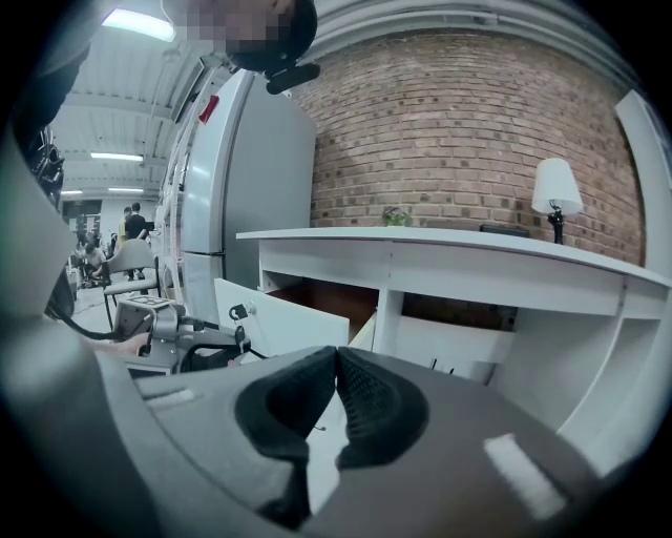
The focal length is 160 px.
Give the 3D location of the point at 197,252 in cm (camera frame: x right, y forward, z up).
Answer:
(-51.2, 48.0, 5.3)

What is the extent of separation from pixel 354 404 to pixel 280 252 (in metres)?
0.320

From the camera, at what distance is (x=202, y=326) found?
0.166 m

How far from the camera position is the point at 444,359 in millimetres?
578

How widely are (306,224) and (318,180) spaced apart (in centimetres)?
30.7

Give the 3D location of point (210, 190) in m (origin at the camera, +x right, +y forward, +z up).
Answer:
(-0.404, 0.405, 0.245)

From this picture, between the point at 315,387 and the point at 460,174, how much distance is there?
2.930 ft

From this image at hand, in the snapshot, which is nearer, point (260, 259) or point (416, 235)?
point (416, 235)

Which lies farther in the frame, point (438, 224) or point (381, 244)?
point (438, 224)

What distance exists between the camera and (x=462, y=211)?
57.9 cm

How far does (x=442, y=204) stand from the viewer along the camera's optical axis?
61.7 cm

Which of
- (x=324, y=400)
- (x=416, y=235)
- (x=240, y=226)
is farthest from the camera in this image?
(x=240, y=226)

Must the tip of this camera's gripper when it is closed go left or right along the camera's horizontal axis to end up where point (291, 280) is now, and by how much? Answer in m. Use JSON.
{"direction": "left", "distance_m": 0.126}

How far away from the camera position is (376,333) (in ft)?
0.842

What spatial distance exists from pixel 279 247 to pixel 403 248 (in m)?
0.258

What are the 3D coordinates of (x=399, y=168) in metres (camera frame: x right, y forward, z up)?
(0.310, 0.685, 0.485)

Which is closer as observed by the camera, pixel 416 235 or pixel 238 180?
pixel 416 235

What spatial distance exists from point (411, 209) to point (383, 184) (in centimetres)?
19.0

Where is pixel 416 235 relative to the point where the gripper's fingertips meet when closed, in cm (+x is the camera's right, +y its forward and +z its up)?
(9.2, 5.2, 8.6)

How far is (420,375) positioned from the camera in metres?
0.063

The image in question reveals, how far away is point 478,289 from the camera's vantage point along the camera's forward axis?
18.5cm

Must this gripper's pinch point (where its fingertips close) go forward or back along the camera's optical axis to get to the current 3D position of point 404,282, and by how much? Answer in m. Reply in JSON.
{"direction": "forward", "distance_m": 0.130}

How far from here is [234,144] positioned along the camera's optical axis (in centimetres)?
42.8

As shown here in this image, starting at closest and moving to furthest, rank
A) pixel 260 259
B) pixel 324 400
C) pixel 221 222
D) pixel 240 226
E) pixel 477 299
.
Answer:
pixel 324 400 < pixel 477 299 < pixel 260 259 < pixel 221 222 < pixel 240 226

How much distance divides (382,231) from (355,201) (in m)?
0.712

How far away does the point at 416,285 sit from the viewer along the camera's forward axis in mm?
229

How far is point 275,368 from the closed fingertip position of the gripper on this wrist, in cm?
4.5
